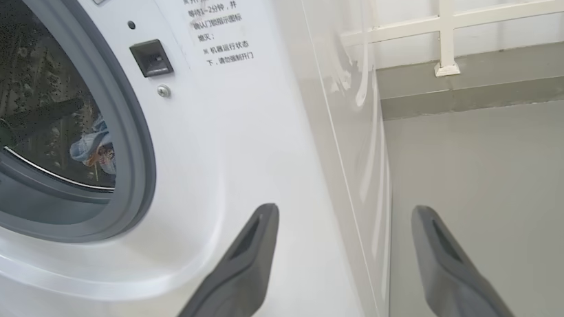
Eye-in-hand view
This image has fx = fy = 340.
Operator: Which of the surface at column 316, row 42 and the surface at column 470, row 56 is at the greater distance from the camera?
Robot: Farther: the surface at column 470, row 56
Operator: Please tell me the depth of the surface at column 131, row 185 as seen from the camera. Report lengths in mm.
Robot: Looks like 308 millimeters.
Operator: what is distance between the surface at column 131, row 185 and the surface at column 316, row 42
Report lengths in mm.
Robot: Looks like 197 millimeters.
Operator: Taking depth into account, what's the distance between the surface at column 470, row 56 and the surface at column 404, row 66, in mm?
Robot: Looks like 211 millimeters.
Operator: Roughly how far is the surface at column 418, row 174 from the surface at column 29, row 298 in the actual scene, in mm?
Robot: About 711 millimeters apart.
Operator: i need the depth for the surface at column 98, row 20
Report lengths in mm.
Robot: It's roughly 225 millimeters from the lens.
Operator: What's the camera's distance to the surface at column 418, row 174, in mm?
Robot: The camera is 752 millimeters from the surface at column 418, row 174.
Operator: What distance separates the surface at column 404, row 66 from the camera, in mm?
Robot: Approximately 1043 millimeters.
